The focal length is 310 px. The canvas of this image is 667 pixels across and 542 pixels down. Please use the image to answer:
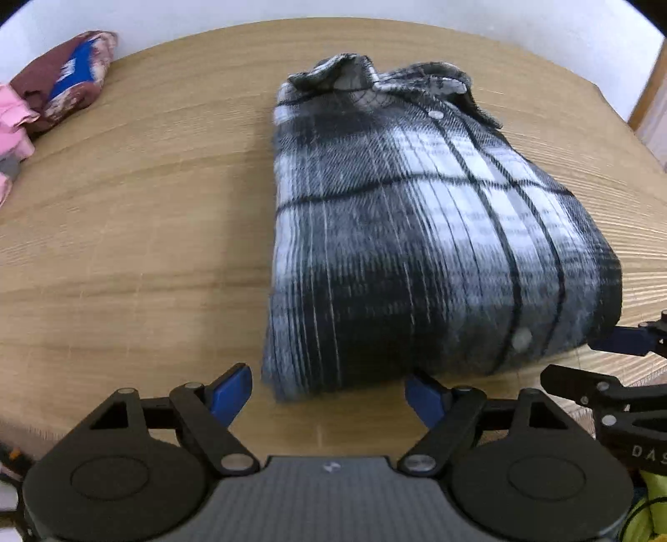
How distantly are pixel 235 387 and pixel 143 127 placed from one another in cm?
37.6

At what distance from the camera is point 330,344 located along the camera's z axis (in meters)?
0.135

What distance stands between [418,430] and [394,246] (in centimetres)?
11.3

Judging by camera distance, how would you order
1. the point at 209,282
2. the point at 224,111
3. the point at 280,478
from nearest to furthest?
1. the point at 280,478
2. the point at 209,282
3. the point at 224,111

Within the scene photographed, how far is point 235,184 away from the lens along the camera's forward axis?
0.829ft

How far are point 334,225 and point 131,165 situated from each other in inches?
10.73

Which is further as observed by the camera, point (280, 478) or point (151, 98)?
point (151, 98)

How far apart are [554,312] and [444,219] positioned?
0.078 metres

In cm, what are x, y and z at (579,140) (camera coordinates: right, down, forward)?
(39.2, -24.3, 34.3)

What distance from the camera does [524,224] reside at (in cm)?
14.6

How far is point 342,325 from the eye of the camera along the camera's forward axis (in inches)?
5.28

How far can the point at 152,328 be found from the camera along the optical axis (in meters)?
0.192

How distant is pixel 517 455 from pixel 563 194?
190 millimetres

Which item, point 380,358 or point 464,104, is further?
point 464,104

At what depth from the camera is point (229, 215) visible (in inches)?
9.31

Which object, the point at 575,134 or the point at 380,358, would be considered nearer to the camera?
the point at 380,358

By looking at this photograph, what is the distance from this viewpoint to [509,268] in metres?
0.134

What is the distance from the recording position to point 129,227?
23.1 cm

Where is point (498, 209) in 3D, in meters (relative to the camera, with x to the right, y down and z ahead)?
(0.089, -0.045, 0.150)

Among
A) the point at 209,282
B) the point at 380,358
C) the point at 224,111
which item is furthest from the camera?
the point at 224,111

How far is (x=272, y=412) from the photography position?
0.179m

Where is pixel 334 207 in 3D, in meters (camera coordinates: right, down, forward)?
(0.000, -0.044, 0.160)

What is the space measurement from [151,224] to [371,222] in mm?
195
